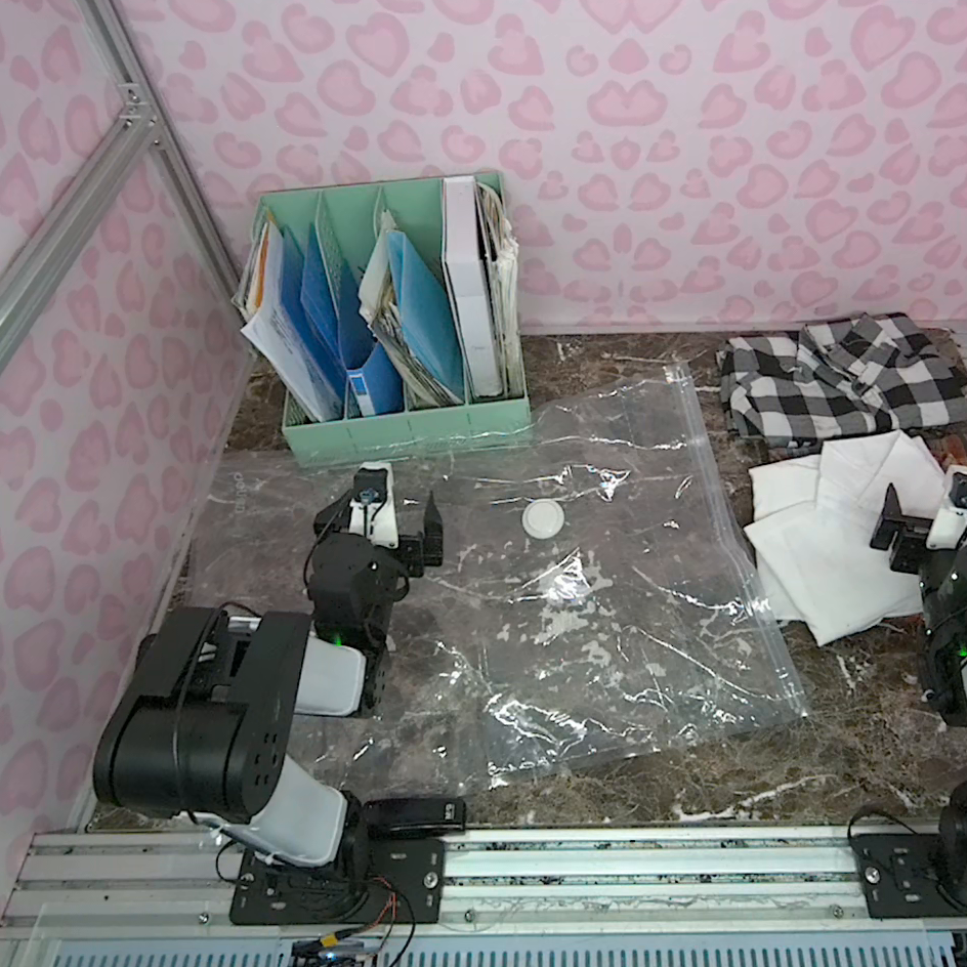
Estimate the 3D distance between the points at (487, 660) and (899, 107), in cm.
86.4
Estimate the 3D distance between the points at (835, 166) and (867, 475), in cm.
42.7
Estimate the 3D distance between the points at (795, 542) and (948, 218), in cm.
54.6
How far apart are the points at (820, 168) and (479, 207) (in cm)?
47.2
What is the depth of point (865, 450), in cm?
99.8
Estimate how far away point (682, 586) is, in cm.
96.2
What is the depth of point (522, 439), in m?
1.059
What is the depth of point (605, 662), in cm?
89.3
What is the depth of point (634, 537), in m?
0.992
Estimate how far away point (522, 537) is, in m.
0.997
